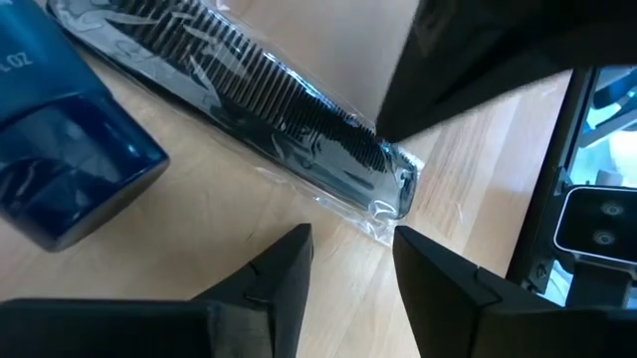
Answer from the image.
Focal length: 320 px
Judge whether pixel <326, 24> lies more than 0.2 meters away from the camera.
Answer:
No.
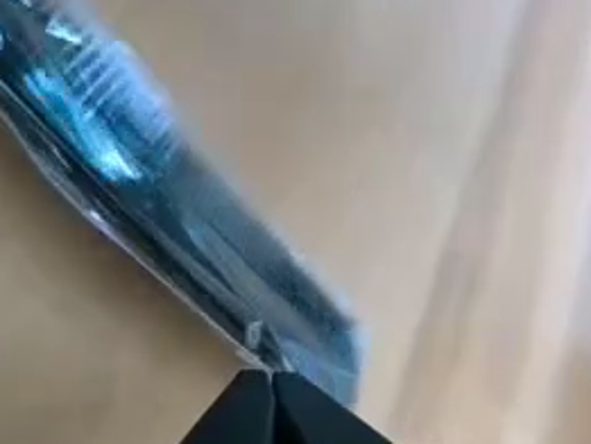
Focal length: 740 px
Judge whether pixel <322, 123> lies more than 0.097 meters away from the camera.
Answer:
Yes.
